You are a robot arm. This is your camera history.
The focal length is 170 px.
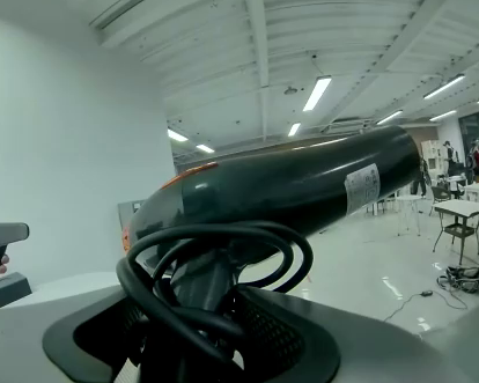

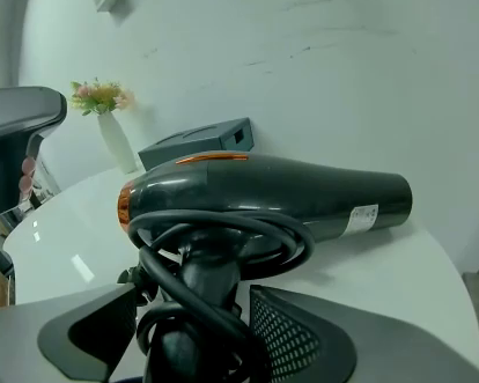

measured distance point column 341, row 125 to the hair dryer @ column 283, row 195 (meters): 0.31
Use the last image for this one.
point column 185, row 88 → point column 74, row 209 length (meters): 0.53
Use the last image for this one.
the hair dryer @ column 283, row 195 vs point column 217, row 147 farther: point column 217, row 147
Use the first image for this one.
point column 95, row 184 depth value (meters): 0.83
